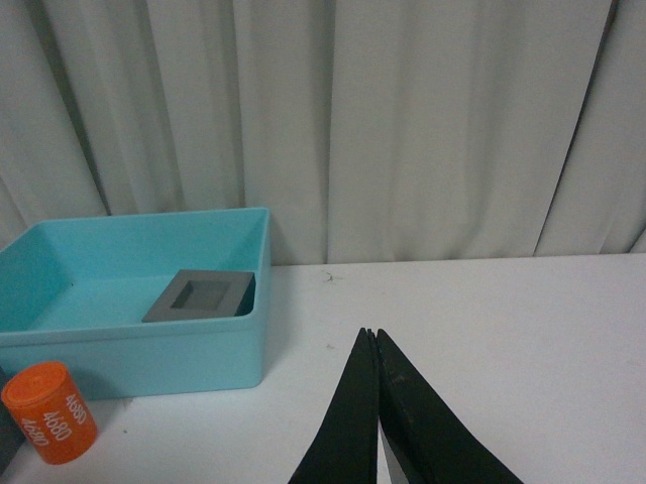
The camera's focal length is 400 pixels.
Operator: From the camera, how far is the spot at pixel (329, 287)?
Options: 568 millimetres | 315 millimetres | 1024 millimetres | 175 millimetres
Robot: 568 millimetres
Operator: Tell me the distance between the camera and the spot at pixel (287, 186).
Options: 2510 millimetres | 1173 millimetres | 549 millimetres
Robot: 549 millimetres
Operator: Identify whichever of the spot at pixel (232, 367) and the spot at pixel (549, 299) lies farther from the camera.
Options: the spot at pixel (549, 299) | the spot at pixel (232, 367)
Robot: the spot at pixel (549, 299)
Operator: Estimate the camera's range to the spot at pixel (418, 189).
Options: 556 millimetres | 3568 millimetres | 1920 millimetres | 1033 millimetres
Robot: 556 millimetres
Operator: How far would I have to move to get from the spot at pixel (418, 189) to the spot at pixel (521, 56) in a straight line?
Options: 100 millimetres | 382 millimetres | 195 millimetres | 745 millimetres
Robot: 195 millimetres
